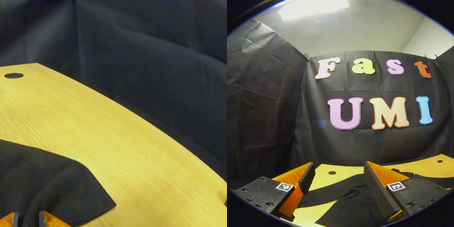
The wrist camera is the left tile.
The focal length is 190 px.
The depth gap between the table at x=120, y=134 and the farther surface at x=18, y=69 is 22.3 cm.
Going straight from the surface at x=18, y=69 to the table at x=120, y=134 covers 39.9 cm.
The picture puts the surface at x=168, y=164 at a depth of 24.4 cm.
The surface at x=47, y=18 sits 76.4 cm from the camera.
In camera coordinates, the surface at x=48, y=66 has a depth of 87.3 cm.
